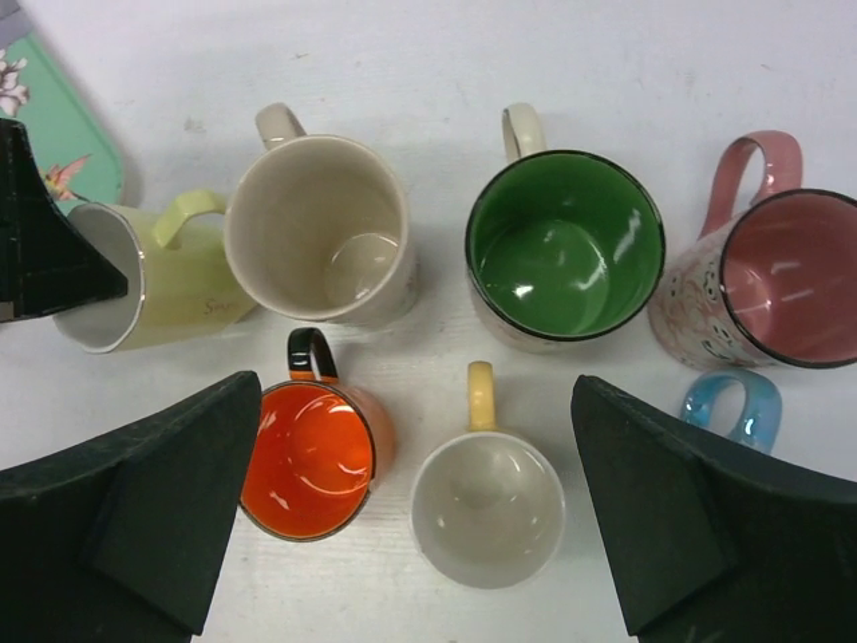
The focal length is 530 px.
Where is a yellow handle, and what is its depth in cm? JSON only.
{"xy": [201, 201], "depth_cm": 28.0}
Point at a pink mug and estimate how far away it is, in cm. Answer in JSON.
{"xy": [763, 291], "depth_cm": 34.4}
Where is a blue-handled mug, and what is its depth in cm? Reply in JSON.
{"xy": [757, 427], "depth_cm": 25.7}
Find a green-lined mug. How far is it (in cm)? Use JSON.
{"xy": [564, 241], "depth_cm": 36.7}
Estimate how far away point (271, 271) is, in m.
0.289
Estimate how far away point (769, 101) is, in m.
0.375
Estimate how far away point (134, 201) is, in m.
0.417
